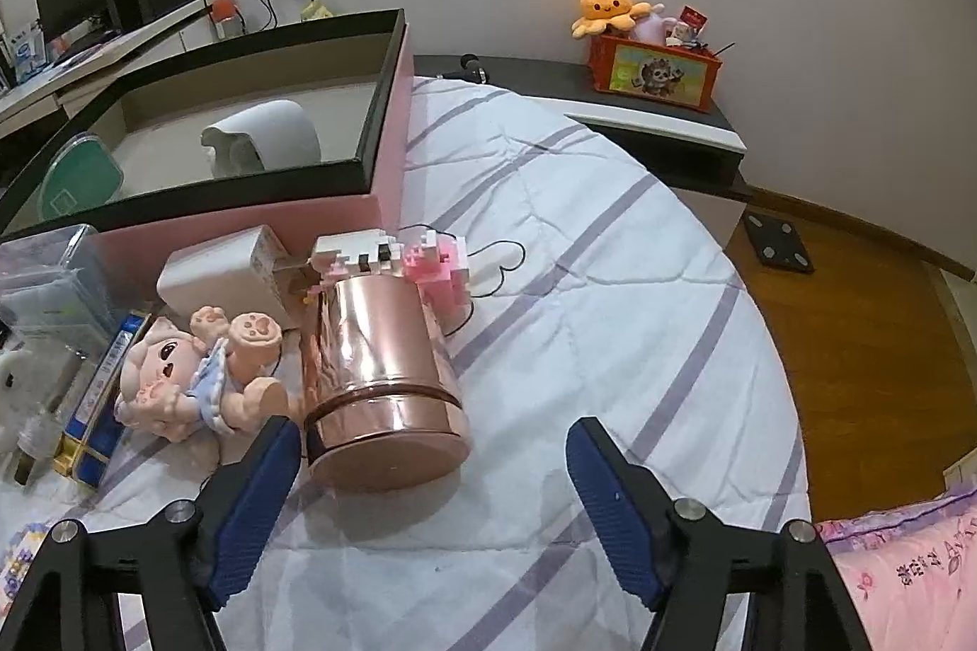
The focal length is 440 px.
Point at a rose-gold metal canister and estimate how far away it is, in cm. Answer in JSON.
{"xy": [383, 371], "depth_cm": 11.0}
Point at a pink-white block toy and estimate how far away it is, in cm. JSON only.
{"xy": [396, 258], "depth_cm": 13.8}
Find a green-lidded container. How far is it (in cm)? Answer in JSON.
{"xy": [78, 176], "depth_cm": 21.1}
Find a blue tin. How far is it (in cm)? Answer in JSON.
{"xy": [103, 393], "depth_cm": 13.6}
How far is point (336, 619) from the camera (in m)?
0.101
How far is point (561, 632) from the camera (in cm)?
9.3
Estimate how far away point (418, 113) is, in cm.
26.6
